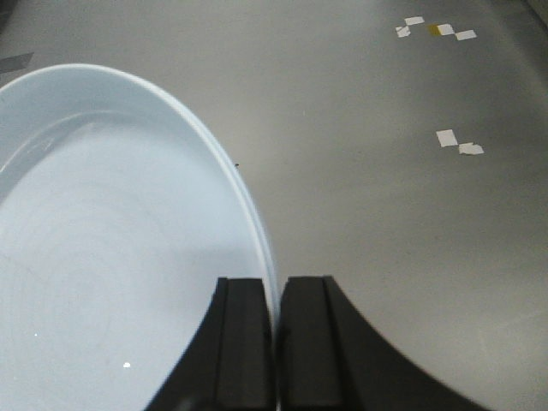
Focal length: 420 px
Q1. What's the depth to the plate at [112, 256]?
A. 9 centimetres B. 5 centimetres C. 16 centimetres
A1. C. 16 centimetres

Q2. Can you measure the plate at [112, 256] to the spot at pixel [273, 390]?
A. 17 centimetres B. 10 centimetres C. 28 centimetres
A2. B. 10 centimetres

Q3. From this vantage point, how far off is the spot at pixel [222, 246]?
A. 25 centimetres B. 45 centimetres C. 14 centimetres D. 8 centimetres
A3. C. 14 centimetres

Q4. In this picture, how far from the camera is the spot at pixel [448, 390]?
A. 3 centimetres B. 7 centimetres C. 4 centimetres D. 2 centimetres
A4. B. 7 centimetres

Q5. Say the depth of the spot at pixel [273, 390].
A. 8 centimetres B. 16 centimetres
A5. A. 8 centimetres

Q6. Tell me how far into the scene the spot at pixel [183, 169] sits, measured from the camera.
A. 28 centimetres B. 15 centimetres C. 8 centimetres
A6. B. 15 centimetres

